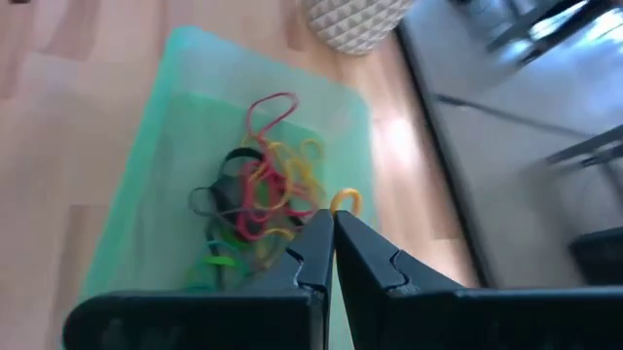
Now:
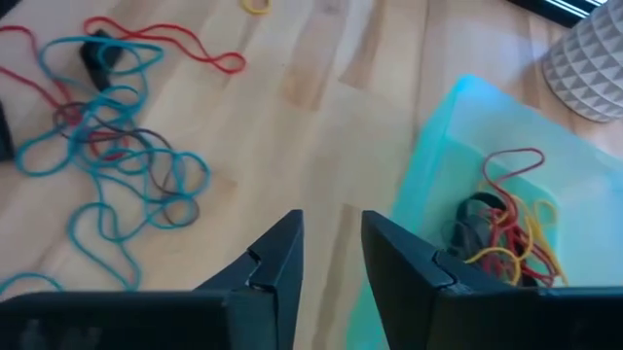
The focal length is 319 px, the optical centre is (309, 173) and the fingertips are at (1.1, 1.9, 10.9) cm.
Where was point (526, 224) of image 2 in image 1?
[285, 168]
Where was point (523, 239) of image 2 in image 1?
[284, 183]
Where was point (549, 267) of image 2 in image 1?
[310, 202]
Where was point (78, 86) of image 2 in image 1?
out of view
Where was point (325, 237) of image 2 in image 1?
[48, 251]
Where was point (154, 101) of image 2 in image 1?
out of view
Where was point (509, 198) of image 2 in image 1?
[269, 147]
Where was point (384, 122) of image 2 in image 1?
[118, 94]
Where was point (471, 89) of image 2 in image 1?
[196, 42]
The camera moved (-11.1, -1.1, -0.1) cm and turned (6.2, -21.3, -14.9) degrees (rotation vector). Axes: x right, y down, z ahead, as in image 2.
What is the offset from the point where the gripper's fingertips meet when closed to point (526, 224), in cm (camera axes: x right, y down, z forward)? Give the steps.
In image 1: (285, 168)
Lens distortion: small
Corrected for the turn = (285, 168) rotated by (-6.2, 21.3, 14.9) degrees = (403, 213)
Parallax in x = 403 - 526 = -123 px
Pixels from centre = 403 - 309 = 94 px
Depth = (focal length · move right - pixels from centre · move ahead) / parallax = (319 · (-11.1) - 94 · (-0.1)) / (-123) = (-3540.9 - (-9.4)) / (-123) = -3531.5 / (-123) = 28.7 cm
Right of the camera ≈ 19.7 cm
Down from the camera ≈ 4.6 cm
From the fingertips = (right, down, depth) - fingertips = (19.7, 4.6, 28.7) - (1.1, 1.9, 10.9) = (18.6, 2.7, 17.8) cm
Between the fingers? no
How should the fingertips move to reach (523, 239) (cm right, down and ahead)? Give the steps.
In image 1: (284, 183)
Lens distortion: small
Corrected for the turn = (284, 183) rotated by (-6.2, 21.3, 14.9) degrees = (398, 228)
Parallax in x = 398 - 523 = -125 px
Pixels from centre = 398 - 309 = 89 px
Depth = (focal length · move right - pixels from centre · move ahead) / parallax = (319 · (-11.1) - 89 · (-0.1)) / (-125) = (-3540.9 - (-8.9)) / (-125) = -3532 / (-125) = 28.3 cm
Right of the camera ≈ 19.2 cm
Down from the camera ≈ 6.0 cm
From the fingertips = (right, down, depth) - fingertips = (19.2, 6.0, 28.3) - (1.1, 1.9, 10.9) = (18.1, 4.1, 17.4) cm
Between the fingers? no
